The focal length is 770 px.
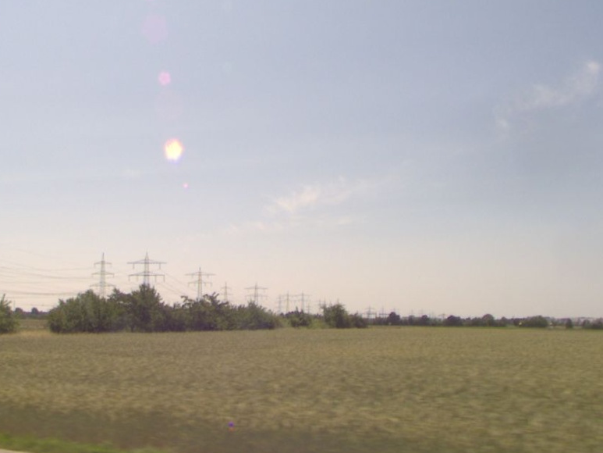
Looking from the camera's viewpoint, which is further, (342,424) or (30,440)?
(30,440)

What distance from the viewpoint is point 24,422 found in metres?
15.2

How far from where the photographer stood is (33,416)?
1523 centimetres

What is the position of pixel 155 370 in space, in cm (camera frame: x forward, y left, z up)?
(2286, 448, -422)

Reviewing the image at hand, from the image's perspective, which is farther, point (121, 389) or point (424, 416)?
point (121, 389)

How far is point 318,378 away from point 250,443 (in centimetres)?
782

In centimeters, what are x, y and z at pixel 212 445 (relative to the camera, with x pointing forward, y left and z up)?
(1335, 160, -375)

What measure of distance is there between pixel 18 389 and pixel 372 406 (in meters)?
7.63

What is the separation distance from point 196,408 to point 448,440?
437 centimetres

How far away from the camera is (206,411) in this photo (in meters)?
14.0

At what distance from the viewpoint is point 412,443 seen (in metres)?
12.0

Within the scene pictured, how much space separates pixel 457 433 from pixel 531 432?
1125 mm

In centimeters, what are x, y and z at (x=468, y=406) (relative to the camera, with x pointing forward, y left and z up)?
(1483, -313, -329)

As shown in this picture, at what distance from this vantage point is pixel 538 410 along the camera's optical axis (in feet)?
48.9

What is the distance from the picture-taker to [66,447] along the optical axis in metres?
13.6

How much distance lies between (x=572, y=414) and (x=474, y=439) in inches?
129

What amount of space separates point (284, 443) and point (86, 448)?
3.66 m

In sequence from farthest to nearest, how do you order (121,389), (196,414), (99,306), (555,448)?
1. (99,306)
2. (121,389)
3. (196,414)
4. (555,448)

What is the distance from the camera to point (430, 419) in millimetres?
13537

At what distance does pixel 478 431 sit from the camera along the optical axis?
12.3 meters

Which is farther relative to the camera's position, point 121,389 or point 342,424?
point 121,389

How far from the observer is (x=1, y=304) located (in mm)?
69177

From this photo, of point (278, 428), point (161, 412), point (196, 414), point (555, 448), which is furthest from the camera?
point (161, 412)
